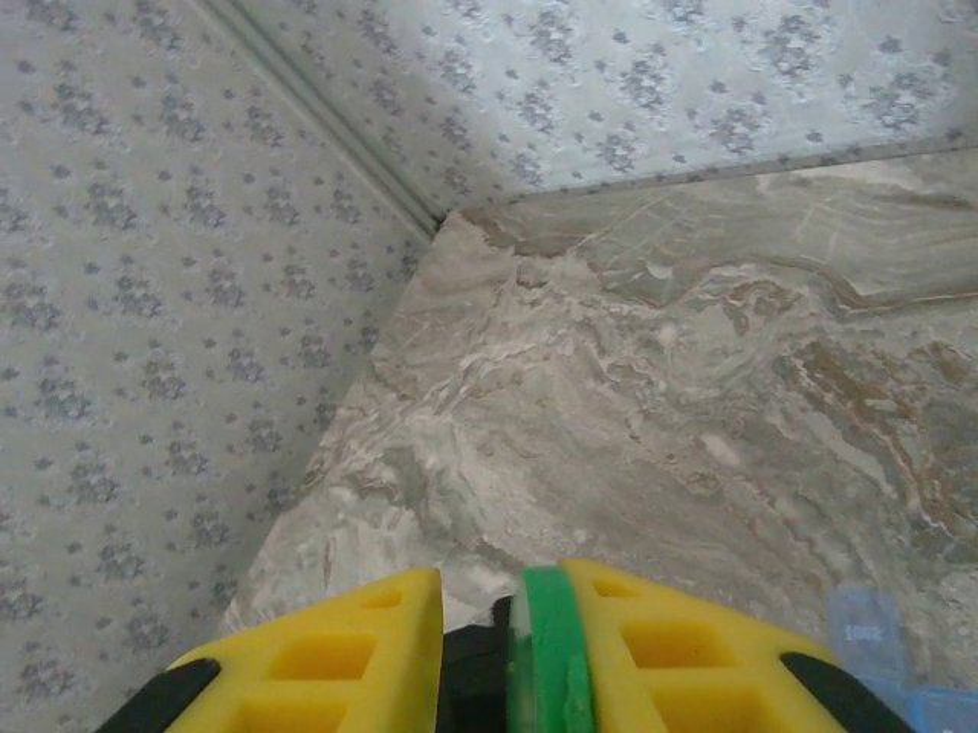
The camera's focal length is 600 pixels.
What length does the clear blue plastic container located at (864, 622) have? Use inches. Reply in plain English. I'd guess 1.7 inches.
